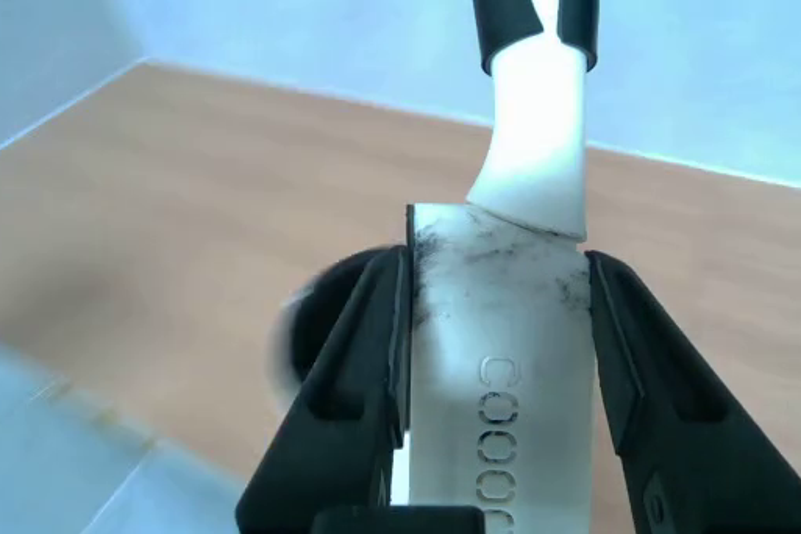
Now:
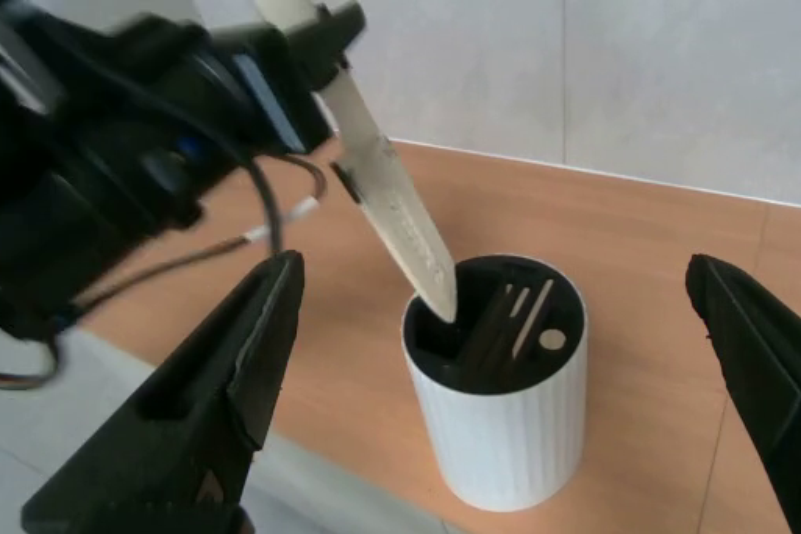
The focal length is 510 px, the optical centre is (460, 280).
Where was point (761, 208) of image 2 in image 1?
[717, 180]
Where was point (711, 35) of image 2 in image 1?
out of view
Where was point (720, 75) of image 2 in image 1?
[681, 29]
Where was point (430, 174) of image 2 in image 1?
[360, 131]
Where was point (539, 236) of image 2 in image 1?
hidden
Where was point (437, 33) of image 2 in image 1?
out of view
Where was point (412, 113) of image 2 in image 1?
[339, 60]
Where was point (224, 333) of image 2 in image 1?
on the gripper
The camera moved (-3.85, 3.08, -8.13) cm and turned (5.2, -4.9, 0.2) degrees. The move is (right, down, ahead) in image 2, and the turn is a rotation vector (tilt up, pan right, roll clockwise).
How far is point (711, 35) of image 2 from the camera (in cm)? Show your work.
Same point in image 1: out of view, so can't triangulate
Depth by eye ≈ 63.7 cm
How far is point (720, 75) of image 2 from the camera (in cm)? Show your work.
Same point in image 1: (681, 29)
Lens distortion: small
With the camera's turn undone = (681, 29) rotated by (-5.2, 4.9, -0.2) degrees = (724, 74)
Shift in x = 724 - 720 = 4 px, too small to triangulate
Depth by eye ≈ 66.4 cm
